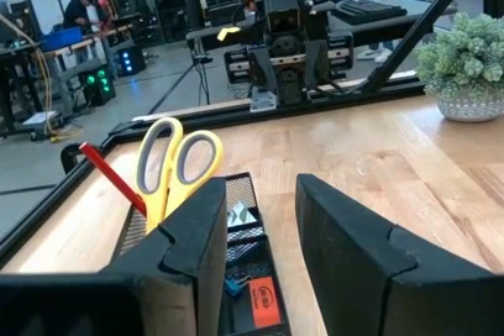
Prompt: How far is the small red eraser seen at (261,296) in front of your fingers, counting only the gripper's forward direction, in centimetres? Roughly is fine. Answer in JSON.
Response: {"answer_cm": 16}

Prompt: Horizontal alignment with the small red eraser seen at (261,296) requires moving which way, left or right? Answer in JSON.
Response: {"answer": "right"}

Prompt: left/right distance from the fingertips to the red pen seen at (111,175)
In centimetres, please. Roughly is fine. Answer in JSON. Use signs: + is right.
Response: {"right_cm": -9}

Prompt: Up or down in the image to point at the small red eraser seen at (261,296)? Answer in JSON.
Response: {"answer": "down"}

